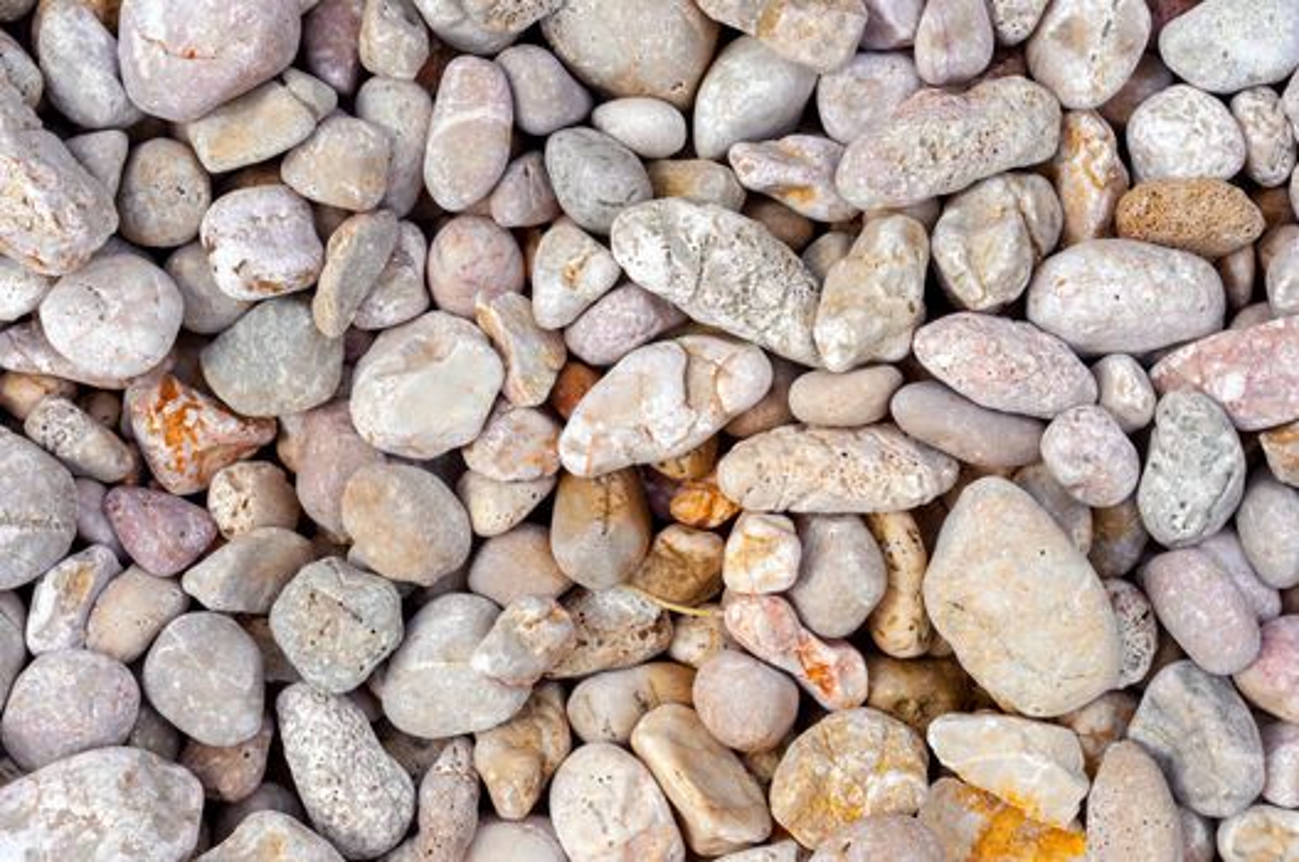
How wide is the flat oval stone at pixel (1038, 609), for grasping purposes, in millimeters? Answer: 33 mm
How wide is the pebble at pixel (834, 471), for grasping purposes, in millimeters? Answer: 17 mm
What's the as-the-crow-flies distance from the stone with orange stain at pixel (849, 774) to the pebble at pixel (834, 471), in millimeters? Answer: 65 mm
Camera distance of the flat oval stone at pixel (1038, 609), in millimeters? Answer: 433 mm
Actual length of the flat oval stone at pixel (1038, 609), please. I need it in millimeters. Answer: 50 mm
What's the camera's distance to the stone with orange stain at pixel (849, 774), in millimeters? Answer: 444 mm
